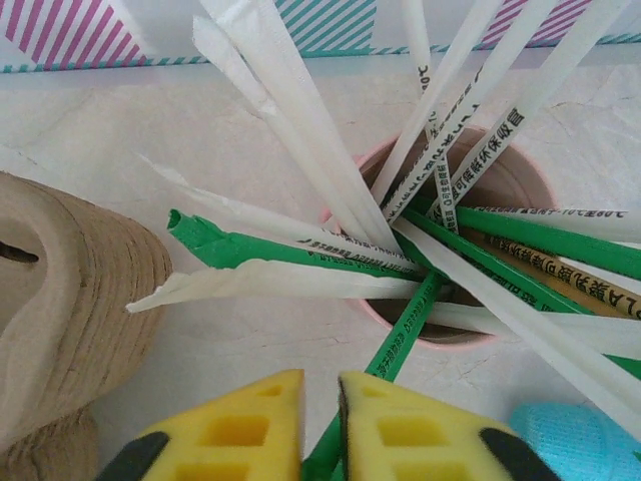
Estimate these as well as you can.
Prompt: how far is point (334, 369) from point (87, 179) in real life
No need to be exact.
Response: 22 cm.

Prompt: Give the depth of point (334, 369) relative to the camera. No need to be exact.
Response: 26 cm.

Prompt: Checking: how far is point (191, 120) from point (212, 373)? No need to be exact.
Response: 18 cm.

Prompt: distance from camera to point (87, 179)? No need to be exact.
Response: 28 cm.

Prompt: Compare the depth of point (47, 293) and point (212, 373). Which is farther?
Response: Point (212, 373).

